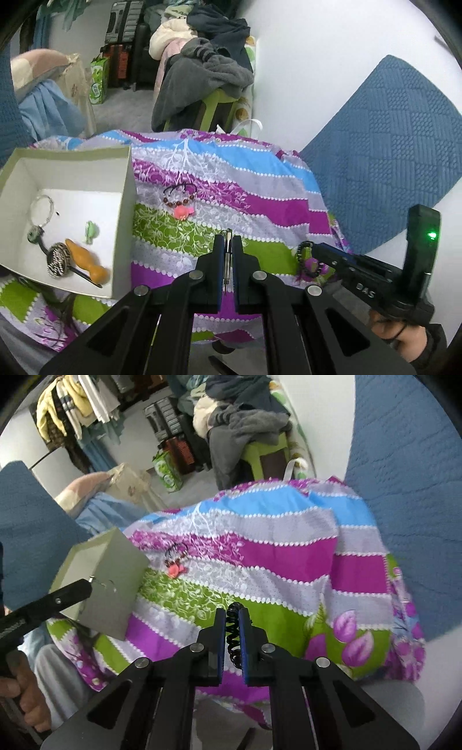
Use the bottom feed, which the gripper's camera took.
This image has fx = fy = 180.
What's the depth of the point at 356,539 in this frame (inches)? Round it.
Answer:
The point at 356,539 sits about 9 inches away.
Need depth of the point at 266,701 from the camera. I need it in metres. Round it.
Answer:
It's 0.18 metres away.
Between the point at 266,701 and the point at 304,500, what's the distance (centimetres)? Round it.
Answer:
Just about 31 centimetres.
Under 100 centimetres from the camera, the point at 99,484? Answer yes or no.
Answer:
Yes.
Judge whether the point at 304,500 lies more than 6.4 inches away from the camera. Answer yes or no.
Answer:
Yes.
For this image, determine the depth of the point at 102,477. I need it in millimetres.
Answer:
Around 491 millimetres.
